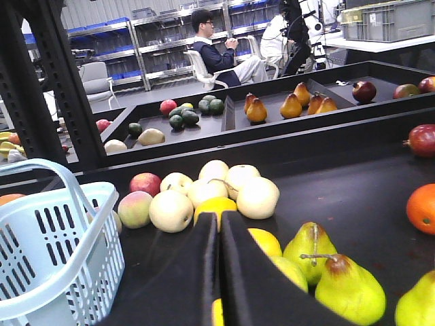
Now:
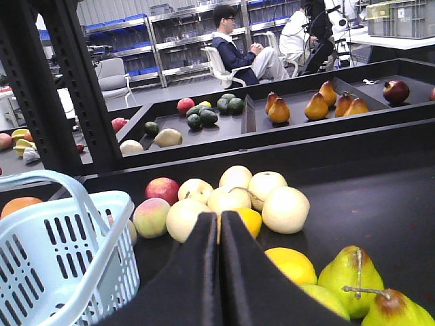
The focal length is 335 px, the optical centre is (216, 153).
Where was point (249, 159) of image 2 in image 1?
[226, 155]
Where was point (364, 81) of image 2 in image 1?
[337, 82]
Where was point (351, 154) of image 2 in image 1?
[320, 148]
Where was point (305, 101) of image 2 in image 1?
[281, 101]
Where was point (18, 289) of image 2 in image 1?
[11, 274]
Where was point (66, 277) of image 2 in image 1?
[55, 264]
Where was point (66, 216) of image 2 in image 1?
[55, 207]
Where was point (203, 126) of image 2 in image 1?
[185, 126]
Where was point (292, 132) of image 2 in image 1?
[268, 129]
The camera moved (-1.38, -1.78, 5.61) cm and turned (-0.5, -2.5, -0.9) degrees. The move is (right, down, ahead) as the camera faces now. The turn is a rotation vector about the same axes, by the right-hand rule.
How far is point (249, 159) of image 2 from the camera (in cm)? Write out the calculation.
Match in image 1: (226, 155)
Lens distortion: small
Without the rotation = (226, 155) rotated by (0.5, 2.5, 0.9) degrees = (241, 152)
Parallax in x = 241 - 249 = -8 px, too small to triangulate
Estimated depth ≈ 81.1 cm
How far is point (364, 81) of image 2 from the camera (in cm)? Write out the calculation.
Match in image 1: (337, 82)
Lens distortion: small
Without the rotation = (337, 82) rotated by (0.5, 2.5, 0.9) degrees = (355, 80)
Parallax in x = 355 - 364 = -9 px, too small to triangulate
Estimated depth ≈ 149.0 cm
